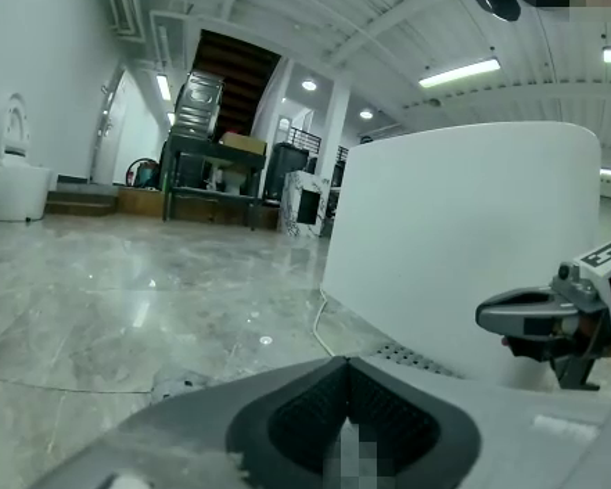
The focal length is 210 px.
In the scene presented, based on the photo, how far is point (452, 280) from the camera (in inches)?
14.68

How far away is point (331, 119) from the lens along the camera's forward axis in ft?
9.410

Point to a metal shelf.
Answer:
(216, 176)

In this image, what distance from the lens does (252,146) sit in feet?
8.352

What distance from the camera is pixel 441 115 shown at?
3.314m

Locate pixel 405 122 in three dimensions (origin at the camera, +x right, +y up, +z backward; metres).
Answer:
(2.009, 2.593, -3.702)

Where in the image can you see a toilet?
(17, 176)

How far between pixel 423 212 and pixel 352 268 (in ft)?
0.972

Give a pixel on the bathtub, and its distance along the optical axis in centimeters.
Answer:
[462, 237], 36.3 centimeters

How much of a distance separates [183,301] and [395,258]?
23.05 inches

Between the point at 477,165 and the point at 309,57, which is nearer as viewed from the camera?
the point at 477,165

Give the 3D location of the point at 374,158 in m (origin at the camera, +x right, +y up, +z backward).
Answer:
(0.216, 0.279, -0.618)

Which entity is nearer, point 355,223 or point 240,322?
point 240,322

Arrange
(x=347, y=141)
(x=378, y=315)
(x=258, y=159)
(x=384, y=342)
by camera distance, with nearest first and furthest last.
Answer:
(x=384, y=342) < (x=378, y=315) < (x=258, y=159) < (x=347, y=141)

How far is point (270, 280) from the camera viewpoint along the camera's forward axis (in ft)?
2.717

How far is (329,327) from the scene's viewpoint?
0.531 metres

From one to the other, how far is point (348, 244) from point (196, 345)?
527mm

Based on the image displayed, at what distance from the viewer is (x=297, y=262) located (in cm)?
120.0

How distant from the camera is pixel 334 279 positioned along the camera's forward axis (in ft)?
2.453

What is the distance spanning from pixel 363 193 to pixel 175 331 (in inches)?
25.05
